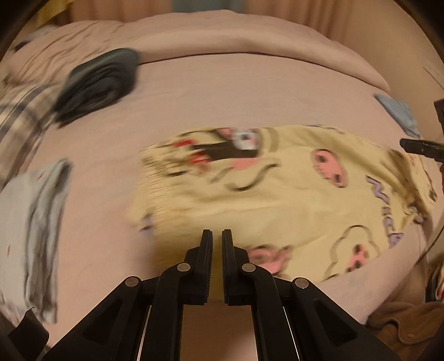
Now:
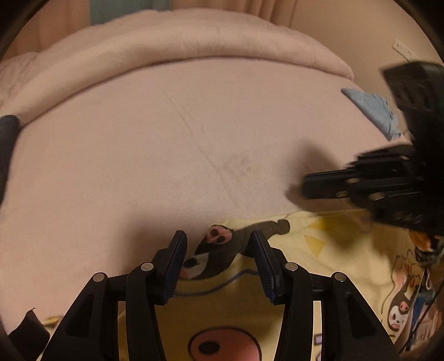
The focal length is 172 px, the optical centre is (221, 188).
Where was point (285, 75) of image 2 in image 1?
[333, 77]
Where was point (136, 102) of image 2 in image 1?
[252, 70]
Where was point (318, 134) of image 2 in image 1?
[346, 107]
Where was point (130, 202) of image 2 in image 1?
[263, 100]
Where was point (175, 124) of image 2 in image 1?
[278, 83]
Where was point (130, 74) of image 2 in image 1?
[238, 55]
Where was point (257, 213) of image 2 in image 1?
[315, 117]
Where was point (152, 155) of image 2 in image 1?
[270, 90]
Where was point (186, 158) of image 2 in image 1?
[285, 95]
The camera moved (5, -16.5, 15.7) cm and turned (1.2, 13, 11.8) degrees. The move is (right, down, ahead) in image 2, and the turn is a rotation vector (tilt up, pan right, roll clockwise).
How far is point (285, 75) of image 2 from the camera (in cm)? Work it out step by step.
Match in image 1: (333, 77)
Lens distortion: too large to triangulate
Depth ≈ 29.4 cm
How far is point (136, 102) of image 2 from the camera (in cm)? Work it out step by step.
Match in image 1: (252, 70)
Lens distortion: too large to triangulate
Depth ≈ 18.4 cm
